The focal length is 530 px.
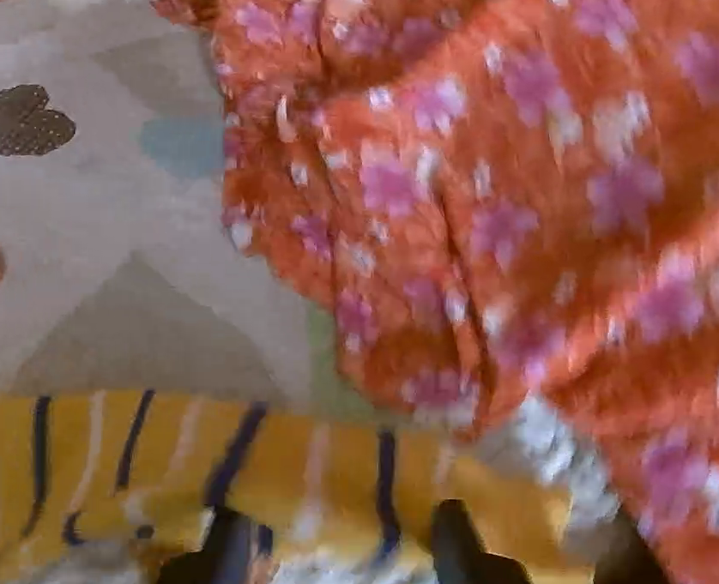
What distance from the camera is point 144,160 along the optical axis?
0.295 metres

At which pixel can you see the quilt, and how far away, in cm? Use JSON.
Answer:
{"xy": [6, 196], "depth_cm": 25.4}

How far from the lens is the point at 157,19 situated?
1.254 ft

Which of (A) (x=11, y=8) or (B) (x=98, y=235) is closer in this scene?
(B) (x=98, y=235)

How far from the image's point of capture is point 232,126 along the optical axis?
0.322 metres

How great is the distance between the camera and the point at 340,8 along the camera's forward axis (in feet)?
1.113

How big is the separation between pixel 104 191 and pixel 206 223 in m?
0.065

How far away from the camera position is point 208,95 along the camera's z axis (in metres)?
0.343

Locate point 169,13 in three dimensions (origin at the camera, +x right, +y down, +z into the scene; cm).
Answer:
(-15.7, -24.7, 39.1)

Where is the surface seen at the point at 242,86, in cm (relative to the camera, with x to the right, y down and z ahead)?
(-7.4, -13.7, 32.3)

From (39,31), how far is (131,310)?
0.945 ft

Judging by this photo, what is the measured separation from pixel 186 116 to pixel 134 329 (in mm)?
162

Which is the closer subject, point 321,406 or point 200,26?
point 321,406

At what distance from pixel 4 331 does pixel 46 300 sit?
27 mm

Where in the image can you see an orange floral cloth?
(649, 171)

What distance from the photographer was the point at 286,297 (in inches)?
10.59

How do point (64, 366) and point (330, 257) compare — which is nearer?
point (64, 366)

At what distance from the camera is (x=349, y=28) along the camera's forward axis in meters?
0.337

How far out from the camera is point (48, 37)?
1.100 ft
